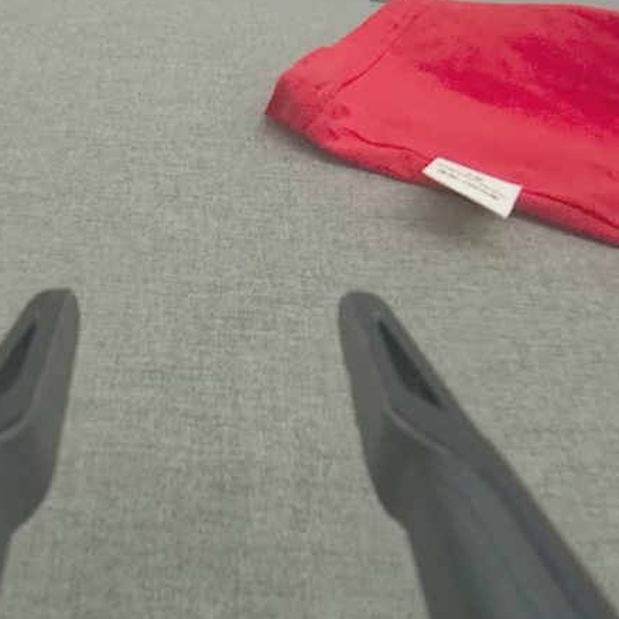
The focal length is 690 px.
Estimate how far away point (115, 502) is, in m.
0.138
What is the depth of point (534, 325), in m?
0.183
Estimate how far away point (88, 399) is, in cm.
15.5
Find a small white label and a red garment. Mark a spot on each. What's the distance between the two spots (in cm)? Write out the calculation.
Small white label: at (488, 190), depth ≈ 19.9 cm
Red garment: at (532, 98), depth ≈ 26.6 cm
Difference in the image plane ≈ 5.9 cm
Depth difference = 26.6 - 19.9 = 6.7 cm
Total distance = √(difference in the image plane² + depth difference²) = √(5.9² + 6.7²) = 8.9 cm
